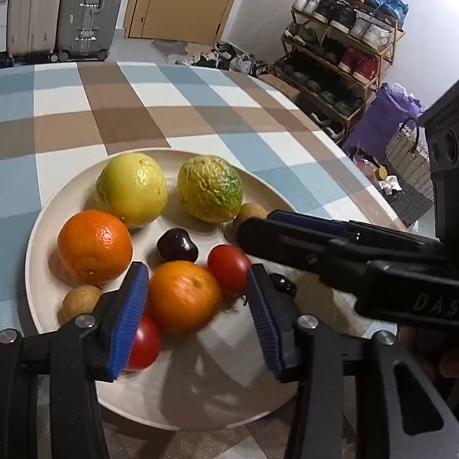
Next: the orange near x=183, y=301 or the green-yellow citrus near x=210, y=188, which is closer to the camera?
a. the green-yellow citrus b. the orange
b
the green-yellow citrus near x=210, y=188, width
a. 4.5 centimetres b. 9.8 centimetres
a
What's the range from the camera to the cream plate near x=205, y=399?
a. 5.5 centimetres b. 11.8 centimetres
b
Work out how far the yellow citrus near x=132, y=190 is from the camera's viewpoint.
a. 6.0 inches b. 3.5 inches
a
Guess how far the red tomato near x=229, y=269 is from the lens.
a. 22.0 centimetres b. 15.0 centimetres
b
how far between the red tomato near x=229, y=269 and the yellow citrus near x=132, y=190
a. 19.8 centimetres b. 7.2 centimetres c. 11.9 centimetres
b
